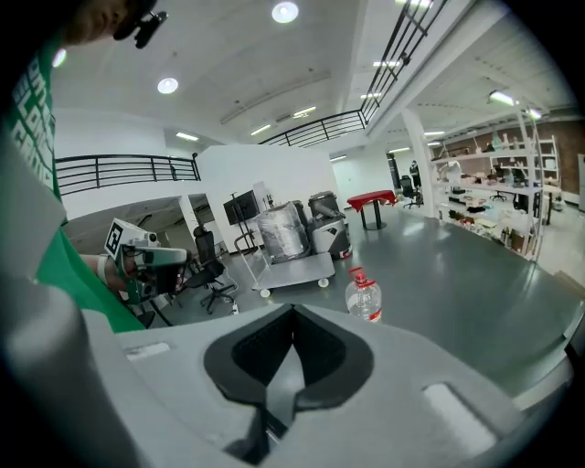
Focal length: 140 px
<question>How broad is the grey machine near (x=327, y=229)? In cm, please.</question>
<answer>roughly 56.1 cm</answer>
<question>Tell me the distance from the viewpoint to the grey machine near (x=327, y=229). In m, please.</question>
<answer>Around 2.008 m.</answer>
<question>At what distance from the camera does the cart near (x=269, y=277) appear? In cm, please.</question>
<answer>Its depth is about 190.5 cm.</answer>
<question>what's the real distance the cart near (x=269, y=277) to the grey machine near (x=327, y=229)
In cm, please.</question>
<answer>Somewhere around 109.1 cm.</answer>
